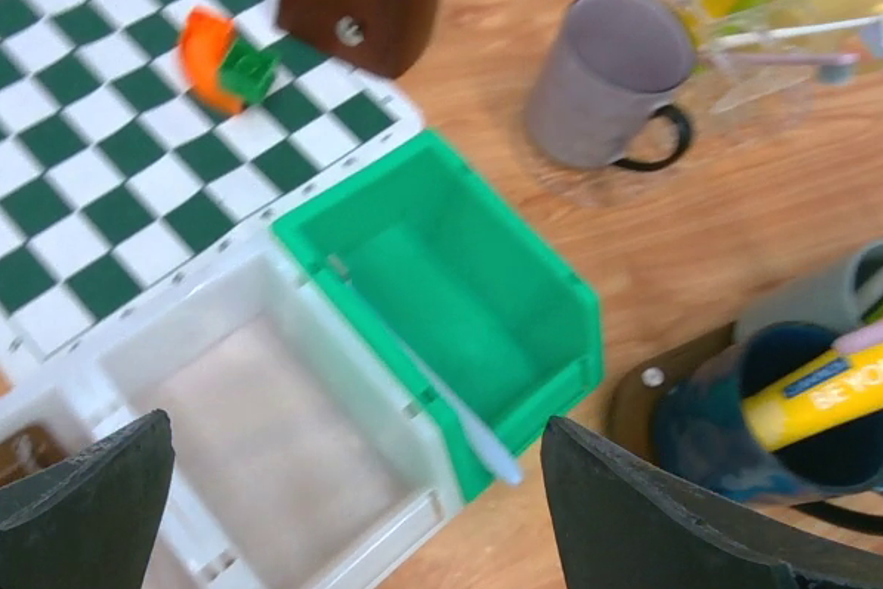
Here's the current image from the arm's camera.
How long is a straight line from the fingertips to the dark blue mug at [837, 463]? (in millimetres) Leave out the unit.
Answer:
305
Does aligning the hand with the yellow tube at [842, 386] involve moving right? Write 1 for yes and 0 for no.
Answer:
1
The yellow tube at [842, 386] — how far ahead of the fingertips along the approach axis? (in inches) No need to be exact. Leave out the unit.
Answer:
4
